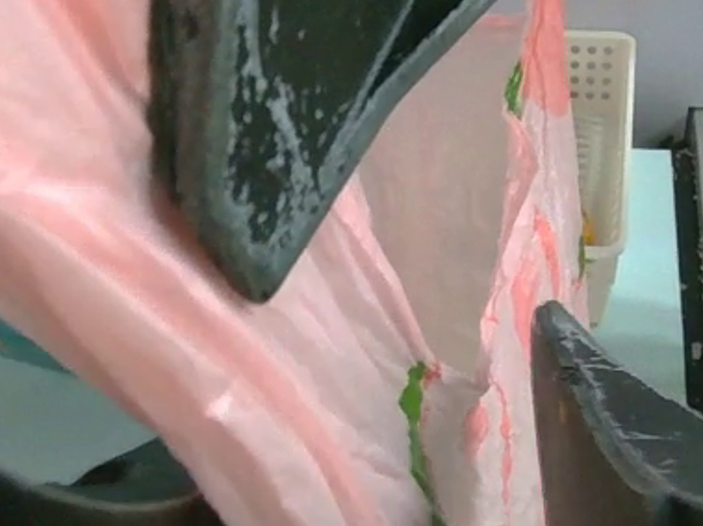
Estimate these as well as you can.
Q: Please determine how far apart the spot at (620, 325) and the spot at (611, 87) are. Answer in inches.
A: My estimate is 10.3 inches.
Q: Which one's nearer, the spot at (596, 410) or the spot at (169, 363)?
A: The spot at (169, 363) is closer.
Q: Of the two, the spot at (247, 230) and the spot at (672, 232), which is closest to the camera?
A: The nearer one is the spot at (247, 230).
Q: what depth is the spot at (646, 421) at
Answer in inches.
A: About 3.4 inches from the camera.
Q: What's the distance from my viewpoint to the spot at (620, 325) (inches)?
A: 22.1 inches from the camera.
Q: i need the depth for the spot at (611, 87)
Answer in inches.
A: Approximately 28.0 inches.
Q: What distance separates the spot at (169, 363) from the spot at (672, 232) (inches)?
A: roughly 24.6 inches
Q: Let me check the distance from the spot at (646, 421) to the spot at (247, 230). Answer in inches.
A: Straight line: 2.0 inches.
